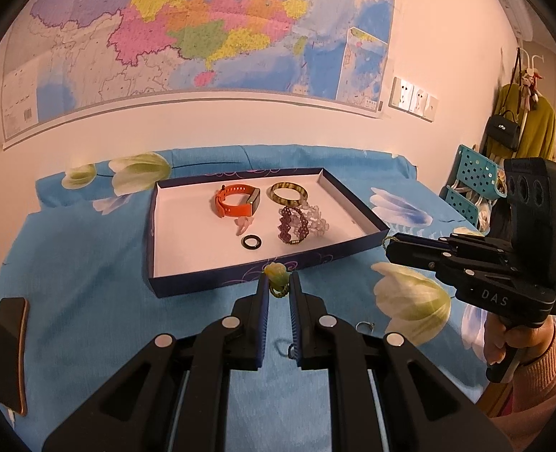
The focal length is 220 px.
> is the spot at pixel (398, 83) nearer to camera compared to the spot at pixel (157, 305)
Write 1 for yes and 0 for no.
0
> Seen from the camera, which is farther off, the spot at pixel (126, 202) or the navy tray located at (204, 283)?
The spot at pixel (126, 202)
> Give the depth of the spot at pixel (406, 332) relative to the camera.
~188 millimetres
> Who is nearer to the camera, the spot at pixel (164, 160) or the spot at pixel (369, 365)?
The spot at pixel (369, 365)
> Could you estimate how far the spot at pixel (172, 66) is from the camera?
~267 millimetres
